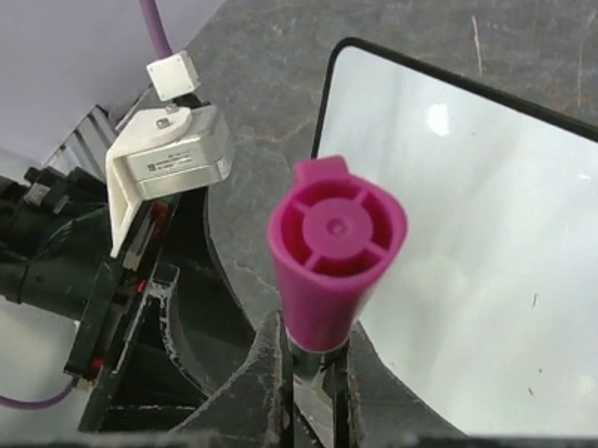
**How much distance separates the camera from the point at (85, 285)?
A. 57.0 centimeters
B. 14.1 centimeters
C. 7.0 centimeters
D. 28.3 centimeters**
D. 28.3 centimeters

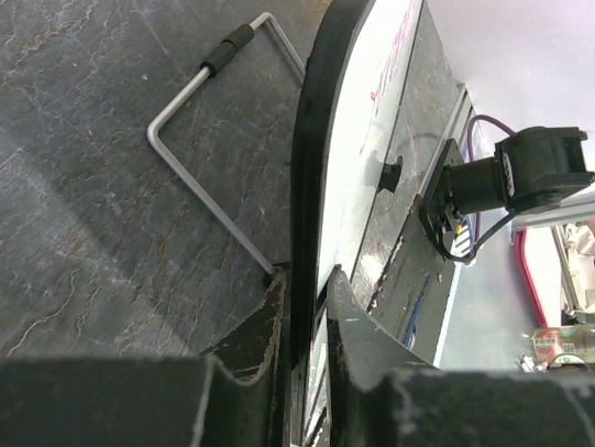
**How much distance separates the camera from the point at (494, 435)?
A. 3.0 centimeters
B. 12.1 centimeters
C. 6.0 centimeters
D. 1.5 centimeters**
A. 3.0 centimeters

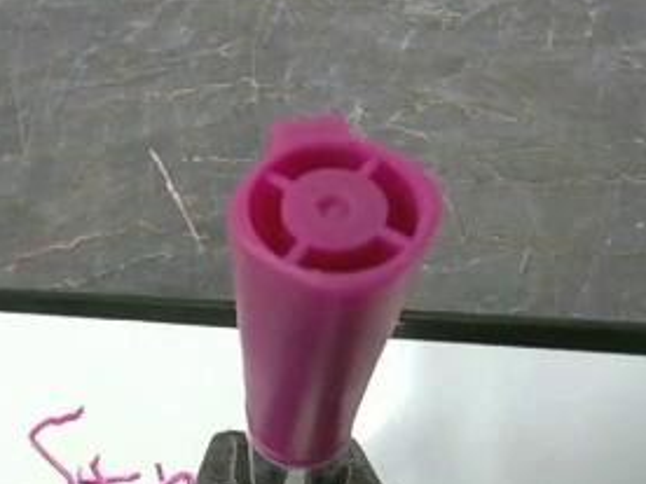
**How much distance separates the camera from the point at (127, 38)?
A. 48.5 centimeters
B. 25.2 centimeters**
A. 48.5 centimeters

